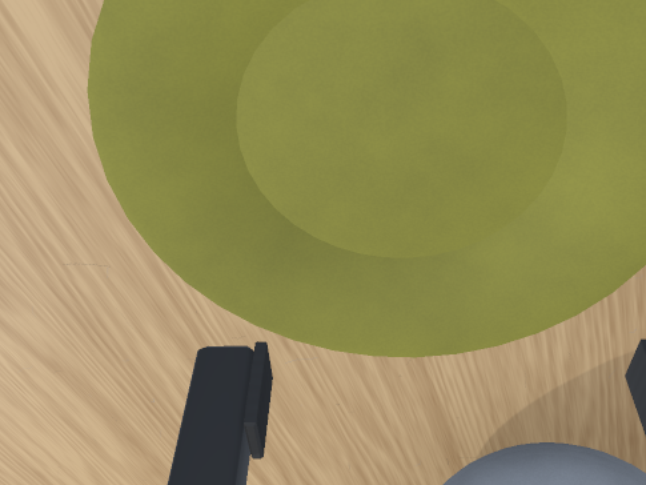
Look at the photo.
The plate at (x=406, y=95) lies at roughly 17.9 cm from the camera.
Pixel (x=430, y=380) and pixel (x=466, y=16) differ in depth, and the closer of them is pixel (x=466, y=16).
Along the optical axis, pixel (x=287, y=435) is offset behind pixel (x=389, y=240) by 8.9 cm.
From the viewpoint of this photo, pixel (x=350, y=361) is 26.5 cm away.
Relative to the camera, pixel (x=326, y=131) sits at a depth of 18.9 cm.
